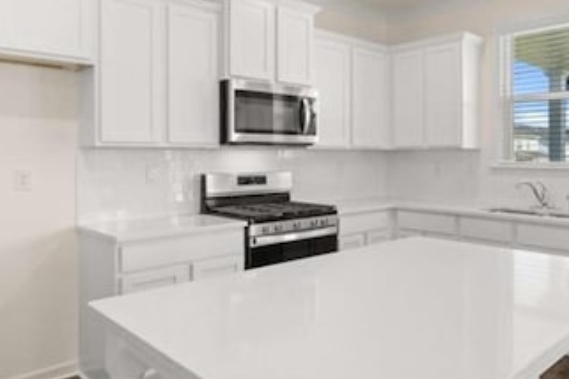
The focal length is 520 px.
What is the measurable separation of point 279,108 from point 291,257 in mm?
1054

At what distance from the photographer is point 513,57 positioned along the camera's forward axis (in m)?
4.04

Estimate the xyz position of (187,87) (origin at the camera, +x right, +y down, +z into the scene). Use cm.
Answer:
(-59, -66, 339)

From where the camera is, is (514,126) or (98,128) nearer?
(98,128)

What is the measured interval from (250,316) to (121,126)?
6.74ft

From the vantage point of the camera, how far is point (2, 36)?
109 inches

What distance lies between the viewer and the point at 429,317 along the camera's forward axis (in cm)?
134

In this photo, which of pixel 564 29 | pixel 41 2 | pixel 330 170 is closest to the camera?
pixel 41 2

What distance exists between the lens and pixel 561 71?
12.2 ft

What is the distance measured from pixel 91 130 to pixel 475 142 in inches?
115

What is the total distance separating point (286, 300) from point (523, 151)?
10.6ft

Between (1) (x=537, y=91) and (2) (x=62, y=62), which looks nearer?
(2) (x=62, y=62)

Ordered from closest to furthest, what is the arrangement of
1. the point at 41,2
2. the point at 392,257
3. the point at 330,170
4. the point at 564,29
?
the point at 392,257 → the point at 41,2 → the point at 564,29 → the point at 330,170

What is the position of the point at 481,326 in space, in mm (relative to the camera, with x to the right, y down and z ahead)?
(491, 339, 1245)

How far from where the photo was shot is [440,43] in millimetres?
4211

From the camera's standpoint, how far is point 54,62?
301 cm

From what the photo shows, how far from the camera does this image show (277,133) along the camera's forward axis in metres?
3.71

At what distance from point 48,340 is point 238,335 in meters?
2.42

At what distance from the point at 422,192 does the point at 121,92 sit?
111 inches

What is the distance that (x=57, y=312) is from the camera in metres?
3.34

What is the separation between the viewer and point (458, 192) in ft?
14.7

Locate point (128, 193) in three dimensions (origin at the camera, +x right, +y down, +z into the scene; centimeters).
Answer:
(-96, 1, 352)

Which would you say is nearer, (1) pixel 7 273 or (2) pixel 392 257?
(2) pixel 392 257
